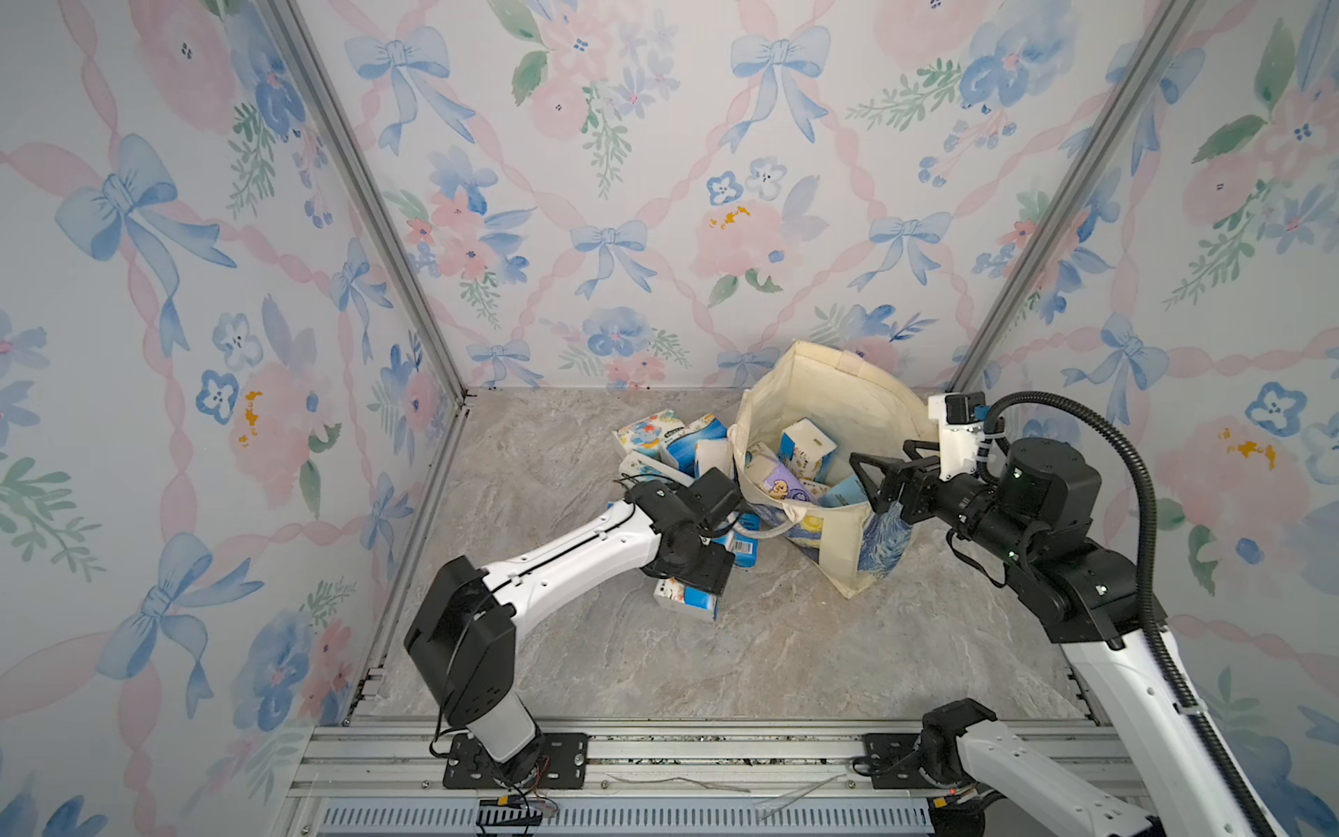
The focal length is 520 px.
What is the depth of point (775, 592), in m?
0.928
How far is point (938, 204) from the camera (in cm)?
93.3
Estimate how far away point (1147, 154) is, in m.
0.772
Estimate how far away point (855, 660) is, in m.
0.857
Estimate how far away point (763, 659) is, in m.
0.852
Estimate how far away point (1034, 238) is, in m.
0.965
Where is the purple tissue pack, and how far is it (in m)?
(785, 484), 0.822 m
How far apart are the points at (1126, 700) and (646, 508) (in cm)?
44.3
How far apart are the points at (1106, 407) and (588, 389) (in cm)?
99.1
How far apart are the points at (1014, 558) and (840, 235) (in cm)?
70.2
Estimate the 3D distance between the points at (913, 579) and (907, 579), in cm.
1.1
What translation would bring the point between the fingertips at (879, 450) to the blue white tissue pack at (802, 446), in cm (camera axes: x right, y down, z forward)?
-2.0, -0.5, 32.4
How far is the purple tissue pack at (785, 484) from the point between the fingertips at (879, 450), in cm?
19.6
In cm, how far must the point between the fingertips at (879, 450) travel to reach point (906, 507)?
10.5
